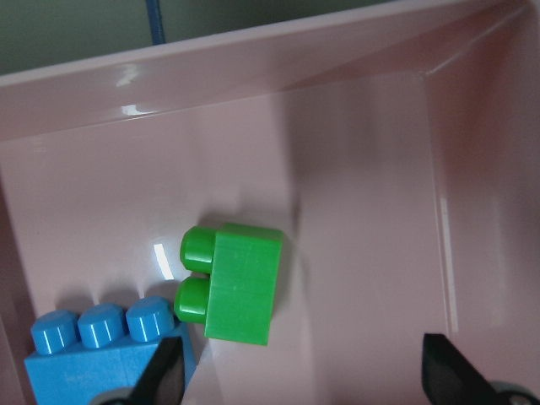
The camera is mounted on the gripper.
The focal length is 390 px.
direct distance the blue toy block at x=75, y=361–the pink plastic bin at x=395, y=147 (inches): 9
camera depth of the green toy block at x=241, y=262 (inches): 9
